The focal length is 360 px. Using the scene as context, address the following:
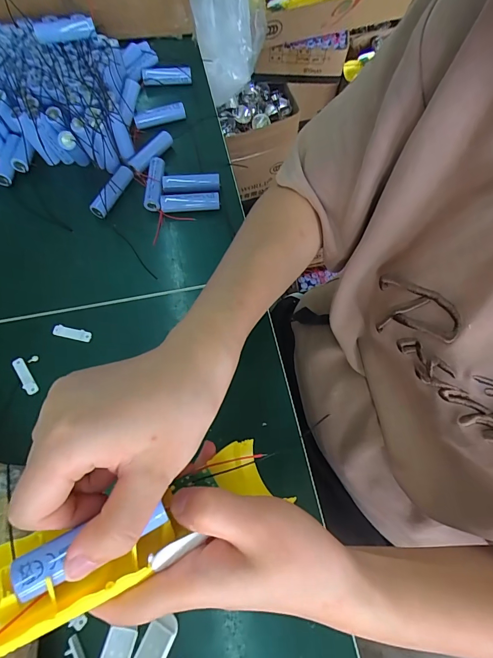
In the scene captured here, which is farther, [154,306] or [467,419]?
[154,306]

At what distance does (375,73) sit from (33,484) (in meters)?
0.293

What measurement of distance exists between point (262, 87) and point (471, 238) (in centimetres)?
89.4

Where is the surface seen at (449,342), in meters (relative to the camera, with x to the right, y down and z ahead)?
(0.122, 0.008, 0.219)

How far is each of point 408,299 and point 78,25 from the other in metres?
0.465

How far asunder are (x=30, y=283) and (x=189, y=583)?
1.099 feet

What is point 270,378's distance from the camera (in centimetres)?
39.7

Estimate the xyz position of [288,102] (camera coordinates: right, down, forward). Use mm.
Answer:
(101, -544, 872)

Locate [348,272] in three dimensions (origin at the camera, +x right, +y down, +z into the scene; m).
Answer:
(0.082, -0.046, 0.295)

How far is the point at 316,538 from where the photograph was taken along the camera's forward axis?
0.186m

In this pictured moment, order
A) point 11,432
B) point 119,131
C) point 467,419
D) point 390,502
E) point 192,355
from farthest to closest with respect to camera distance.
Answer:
point 119,131
point 390,502
point 11,432
point 467,419
point 192,355

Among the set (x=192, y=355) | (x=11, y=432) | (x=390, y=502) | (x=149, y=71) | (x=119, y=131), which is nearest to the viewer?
(x=192, y=355)

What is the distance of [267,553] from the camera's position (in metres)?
0.170

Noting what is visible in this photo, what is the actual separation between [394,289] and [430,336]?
0.045 metres

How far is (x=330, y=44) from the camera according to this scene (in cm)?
83.1

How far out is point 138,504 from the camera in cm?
15.9

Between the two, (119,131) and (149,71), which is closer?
(119,131)

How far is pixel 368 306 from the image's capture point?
32.0 centimetres

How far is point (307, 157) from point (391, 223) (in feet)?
0.336

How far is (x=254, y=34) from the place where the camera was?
69.0 cm

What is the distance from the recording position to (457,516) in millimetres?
268

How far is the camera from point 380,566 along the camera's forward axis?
207 mm

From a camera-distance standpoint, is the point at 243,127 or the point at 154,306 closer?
the point at 154,306
